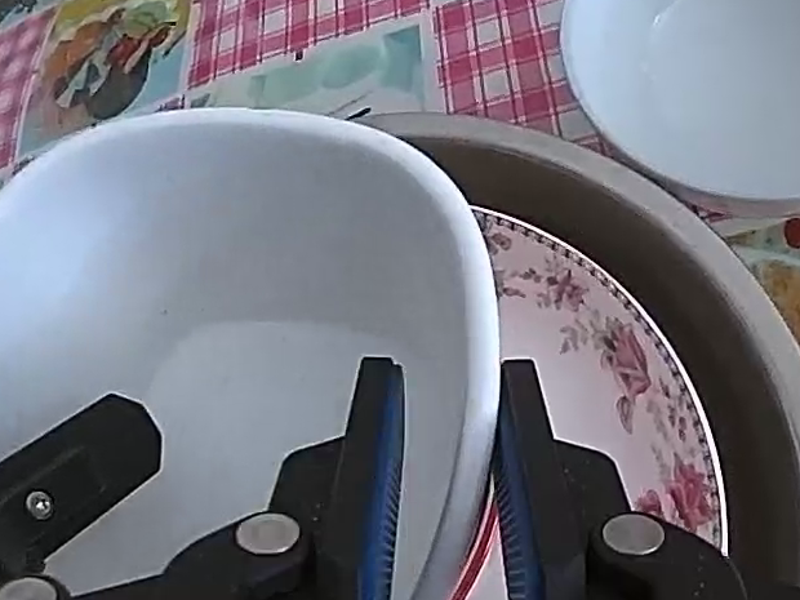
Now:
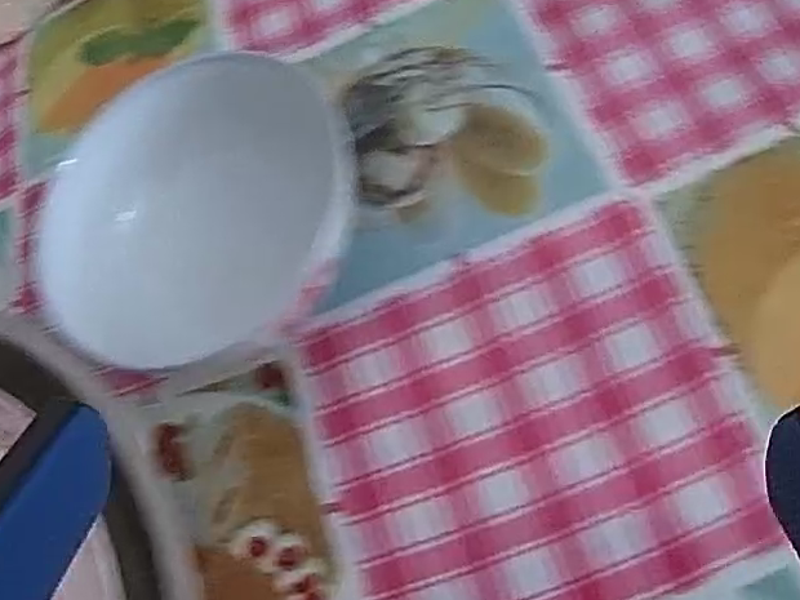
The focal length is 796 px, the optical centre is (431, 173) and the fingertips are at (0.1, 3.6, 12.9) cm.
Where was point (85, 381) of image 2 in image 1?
[657, 204]
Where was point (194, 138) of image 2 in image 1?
out of view
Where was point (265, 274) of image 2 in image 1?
out of view
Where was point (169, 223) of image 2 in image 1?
[717, 43]
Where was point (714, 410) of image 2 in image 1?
out of view
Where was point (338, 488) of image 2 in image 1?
out of view
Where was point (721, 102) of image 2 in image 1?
out of view
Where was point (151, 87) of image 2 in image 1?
out of view
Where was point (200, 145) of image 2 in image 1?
out of view
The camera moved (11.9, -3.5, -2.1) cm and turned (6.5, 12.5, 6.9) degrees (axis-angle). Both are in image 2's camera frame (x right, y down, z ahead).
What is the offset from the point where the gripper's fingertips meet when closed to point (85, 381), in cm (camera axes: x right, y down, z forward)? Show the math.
Match in image 1: (657, 204)
Lens distortion: too large to triangulate
Depth ≈ 21.1 cm
Right of the camera ≈ -10.1 cm
Down from the camera ≈ 6.1 cm
Offset = (right, down, depth) - fingertips = (-10.1, 6.1, 21.1) - (0.1, 3.6, 12.9) = (-10.2, 2.5, 8.2) cm
Between the fingers? no
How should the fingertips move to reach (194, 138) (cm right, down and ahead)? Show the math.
Match in image 1: out of view, so can't triangulate
Depth ≈ 27.8 cm
Right of the camera ≈ -8.6 cm
Down from the camera ≈ -1.3 cm
Offset = (right, down, depth) - fingertips = (-8.6, -1.3, 27.8) - (0.1, 3.6, 12.9) = (-8.7, -4.9, 14.9) cm
Between the fingers? no
